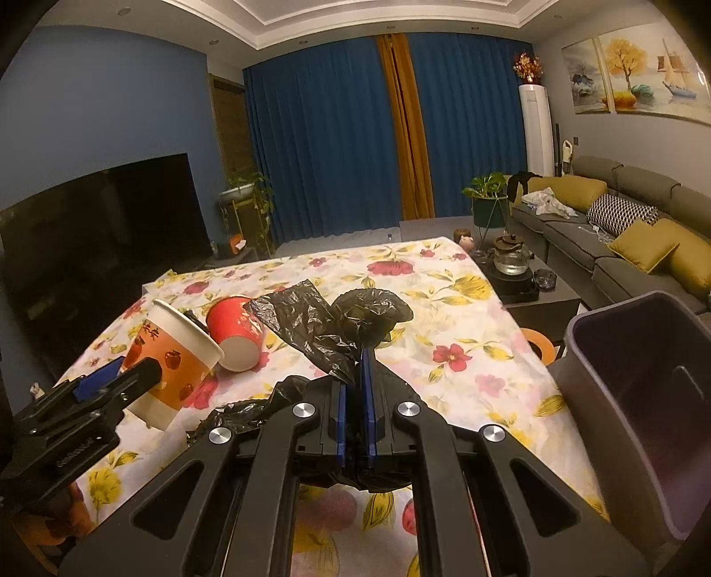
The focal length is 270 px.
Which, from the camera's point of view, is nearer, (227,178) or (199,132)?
(199,132)

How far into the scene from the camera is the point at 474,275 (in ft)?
1.32

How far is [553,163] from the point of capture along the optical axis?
2.29 meters

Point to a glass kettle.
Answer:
(511,257)

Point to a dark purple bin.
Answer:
(645, 390)

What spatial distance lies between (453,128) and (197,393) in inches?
131.91

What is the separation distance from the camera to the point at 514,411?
0.596ft

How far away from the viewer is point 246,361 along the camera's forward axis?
283 millimetres

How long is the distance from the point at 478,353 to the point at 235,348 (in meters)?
0.26

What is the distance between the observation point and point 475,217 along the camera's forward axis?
1236 mm

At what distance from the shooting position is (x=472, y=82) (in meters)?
2.29

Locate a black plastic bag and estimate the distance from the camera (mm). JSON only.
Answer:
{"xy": [329, 324], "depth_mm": 119}

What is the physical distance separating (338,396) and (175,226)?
1.87 metres

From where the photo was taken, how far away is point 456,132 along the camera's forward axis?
2.62 metres

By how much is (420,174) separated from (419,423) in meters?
3.24

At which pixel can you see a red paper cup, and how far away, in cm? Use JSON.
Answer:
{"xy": [236, 330], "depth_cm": 27.6}

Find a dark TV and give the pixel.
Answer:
[89,231]

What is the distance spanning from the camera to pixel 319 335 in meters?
0.11

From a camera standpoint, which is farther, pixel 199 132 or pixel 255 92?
pixel 255 92

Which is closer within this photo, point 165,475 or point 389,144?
point 165,475

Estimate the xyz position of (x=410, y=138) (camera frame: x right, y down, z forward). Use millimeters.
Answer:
(650, -1737, 2740)

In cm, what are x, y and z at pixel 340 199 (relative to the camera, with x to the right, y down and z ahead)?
(-15.6, -108.3, 315.9)
